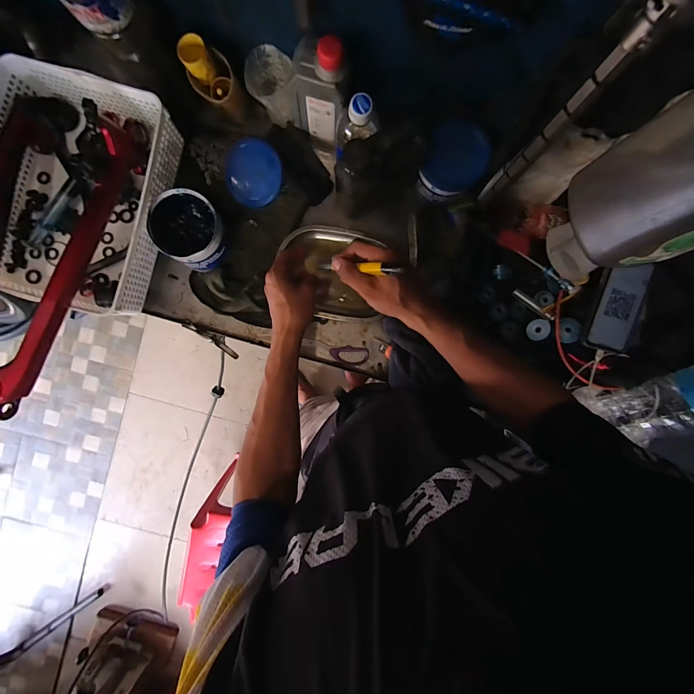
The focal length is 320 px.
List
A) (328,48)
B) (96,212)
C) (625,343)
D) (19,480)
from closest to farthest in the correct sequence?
(328,48) < (96,212) < (625,343) < (19,480)

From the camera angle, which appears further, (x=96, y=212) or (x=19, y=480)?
(x=19, y=480)

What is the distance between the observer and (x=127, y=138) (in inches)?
18.94

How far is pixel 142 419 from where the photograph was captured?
1427 millimetres

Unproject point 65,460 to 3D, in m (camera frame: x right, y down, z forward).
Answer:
(-1.267, 0.512, 1.445)

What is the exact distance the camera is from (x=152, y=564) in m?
1.483

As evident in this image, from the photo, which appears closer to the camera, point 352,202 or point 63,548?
point 352,202

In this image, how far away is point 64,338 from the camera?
143.5 cm

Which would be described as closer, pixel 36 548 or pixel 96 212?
pixel 96 212

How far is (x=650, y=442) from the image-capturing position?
53.9 centimetres

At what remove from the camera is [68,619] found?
147.4 centimetres

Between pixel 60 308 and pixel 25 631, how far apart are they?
6.795 feet

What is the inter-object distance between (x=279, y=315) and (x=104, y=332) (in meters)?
1.397

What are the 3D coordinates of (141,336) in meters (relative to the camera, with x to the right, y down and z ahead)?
(-0.913, -0.045, 1.426)

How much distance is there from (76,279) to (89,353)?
1.272m

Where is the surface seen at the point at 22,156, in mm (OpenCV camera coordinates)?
(-512, -301, 506)

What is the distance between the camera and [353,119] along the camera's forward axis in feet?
1.388

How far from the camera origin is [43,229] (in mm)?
512

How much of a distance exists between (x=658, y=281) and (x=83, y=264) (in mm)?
849

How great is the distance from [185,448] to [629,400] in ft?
5.021

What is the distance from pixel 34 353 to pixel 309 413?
1.678 feet

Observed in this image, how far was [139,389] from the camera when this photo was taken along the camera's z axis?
1434mm

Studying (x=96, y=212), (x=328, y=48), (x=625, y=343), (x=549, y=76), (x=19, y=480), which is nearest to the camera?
(x=549, y=76)
